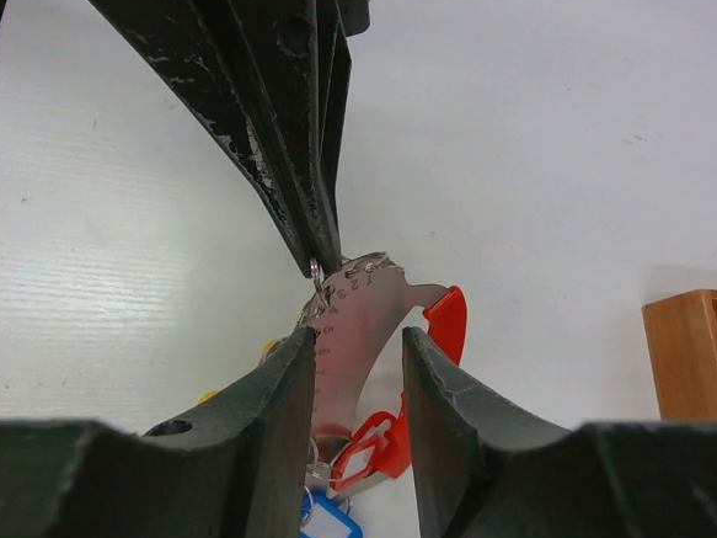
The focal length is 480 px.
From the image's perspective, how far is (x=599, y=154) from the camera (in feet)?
1.226

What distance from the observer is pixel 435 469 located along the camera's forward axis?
77 mm

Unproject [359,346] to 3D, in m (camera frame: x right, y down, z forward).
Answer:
(0.001, 0.030, 0.186)

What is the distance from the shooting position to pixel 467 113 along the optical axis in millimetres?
353

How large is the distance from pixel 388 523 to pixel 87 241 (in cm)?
22.0

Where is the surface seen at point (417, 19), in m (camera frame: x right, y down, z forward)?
(0.045, -0.191, 0.370)

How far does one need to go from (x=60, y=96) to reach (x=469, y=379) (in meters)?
0.293

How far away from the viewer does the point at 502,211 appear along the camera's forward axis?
333mm

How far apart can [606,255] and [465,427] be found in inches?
12.57

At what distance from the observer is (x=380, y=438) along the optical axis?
0.228 metres

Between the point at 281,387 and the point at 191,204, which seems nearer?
the point at 281,387

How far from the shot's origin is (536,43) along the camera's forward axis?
0.395 m

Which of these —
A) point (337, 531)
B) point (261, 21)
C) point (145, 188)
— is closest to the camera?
point (261, 21)

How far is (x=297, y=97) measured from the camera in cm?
12.0

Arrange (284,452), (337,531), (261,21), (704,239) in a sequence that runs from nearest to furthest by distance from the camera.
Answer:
(284,452), (261,21), (337,531), (704,239)

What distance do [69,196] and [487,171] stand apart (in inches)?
10.35

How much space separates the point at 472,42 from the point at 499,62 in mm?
26

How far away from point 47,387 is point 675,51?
554mm

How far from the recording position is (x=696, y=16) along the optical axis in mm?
465

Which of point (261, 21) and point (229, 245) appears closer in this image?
point (261, 21)

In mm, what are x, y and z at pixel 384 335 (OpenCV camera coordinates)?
(10, 26, 191)

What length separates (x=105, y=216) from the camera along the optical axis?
0.265 m

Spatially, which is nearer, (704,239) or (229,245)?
(229,245)
